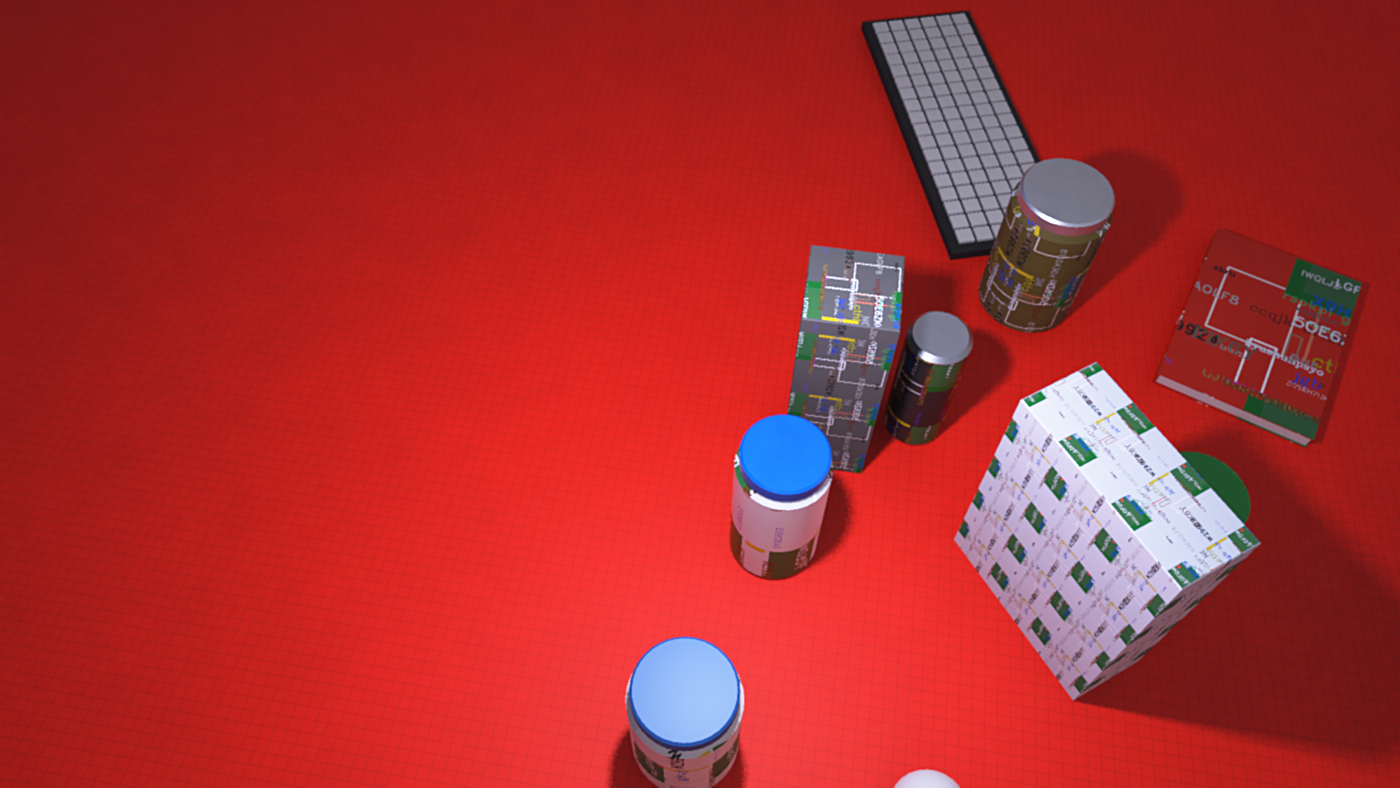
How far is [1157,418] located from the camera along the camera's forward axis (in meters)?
0.98

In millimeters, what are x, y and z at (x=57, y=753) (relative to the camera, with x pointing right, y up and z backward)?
(-483, -270, -807)

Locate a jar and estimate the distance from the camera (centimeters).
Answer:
(779, 495), 76.6 centimeters

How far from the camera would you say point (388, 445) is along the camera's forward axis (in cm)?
95.4

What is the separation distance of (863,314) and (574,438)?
0.31 meters

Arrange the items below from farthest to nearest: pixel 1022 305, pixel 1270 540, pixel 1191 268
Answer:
1. pixel 1191 268
2. pixel 1022 305
3. pixel 1270 540

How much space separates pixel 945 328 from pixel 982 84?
458 millimetres

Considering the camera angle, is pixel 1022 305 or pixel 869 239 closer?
pixel 1022 305

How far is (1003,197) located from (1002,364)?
19.9 centimetres

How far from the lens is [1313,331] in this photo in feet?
3.32

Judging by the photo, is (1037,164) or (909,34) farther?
(909,34)

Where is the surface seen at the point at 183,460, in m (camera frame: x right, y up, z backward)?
(-0.454, -0.058, -0.944)

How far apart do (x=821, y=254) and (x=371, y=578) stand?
451 millimetres

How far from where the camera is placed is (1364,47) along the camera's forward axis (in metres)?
1.26

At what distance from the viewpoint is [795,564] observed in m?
0.87

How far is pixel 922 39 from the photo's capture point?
123.7 centimetres

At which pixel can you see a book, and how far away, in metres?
[1260, 337], 1.009 metres

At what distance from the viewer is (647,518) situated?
917 millimetres

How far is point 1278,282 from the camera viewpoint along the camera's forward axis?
104.5cm
